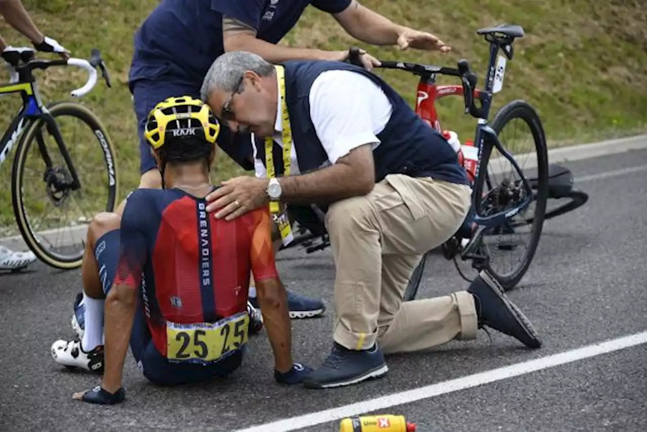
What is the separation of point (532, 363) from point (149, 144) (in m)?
1.87

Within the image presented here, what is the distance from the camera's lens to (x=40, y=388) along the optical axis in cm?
1118

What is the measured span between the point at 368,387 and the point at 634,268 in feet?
15.9

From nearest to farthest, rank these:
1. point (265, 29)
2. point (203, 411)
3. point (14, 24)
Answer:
point (203, 411) < point (265, 29) < point (14, 24)

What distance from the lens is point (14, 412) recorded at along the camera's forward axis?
1053 cm

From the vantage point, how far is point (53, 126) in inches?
637

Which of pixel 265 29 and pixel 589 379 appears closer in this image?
pixel 589 379

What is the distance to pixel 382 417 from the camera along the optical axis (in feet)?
29.9

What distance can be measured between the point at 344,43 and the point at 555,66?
3697 mm

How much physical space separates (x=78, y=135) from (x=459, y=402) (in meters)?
7.50

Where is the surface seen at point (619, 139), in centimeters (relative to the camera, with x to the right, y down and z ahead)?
(298, -77, 2744)

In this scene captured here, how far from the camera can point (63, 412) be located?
10453 millimetres

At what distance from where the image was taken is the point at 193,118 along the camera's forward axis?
1052 centimetres

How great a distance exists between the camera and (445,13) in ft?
108

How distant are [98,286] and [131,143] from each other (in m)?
12.4

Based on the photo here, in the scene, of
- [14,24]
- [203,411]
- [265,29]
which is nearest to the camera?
[203,411]

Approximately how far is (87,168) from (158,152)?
27.1 ft

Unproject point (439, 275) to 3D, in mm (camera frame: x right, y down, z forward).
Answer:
(666, 344, 15664)

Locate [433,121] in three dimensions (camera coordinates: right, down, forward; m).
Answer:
(0.59, -0.50, 14.48)

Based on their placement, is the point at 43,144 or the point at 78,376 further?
the point at 43,144

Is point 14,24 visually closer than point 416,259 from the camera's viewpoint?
No

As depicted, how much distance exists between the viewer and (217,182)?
2269 centimetres

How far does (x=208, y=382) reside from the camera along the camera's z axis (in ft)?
36.8
